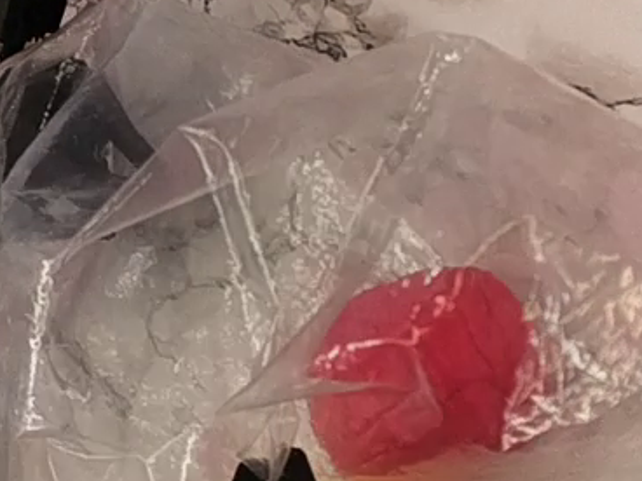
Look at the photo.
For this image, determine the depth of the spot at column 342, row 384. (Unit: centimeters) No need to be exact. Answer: 16 cm.
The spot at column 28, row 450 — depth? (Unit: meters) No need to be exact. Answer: 0.23 m.
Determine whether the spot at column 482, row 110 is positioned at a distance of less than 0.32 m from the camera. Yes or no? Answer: Yes.
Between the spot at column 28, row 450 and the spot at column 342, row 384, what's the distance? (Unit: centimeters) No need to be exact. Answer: 16 cm.
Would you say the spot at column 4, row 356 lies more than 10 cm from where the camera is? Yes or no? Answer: Yes.
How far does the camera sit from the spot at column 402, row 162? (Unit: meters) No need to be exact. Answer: 0.23 m.
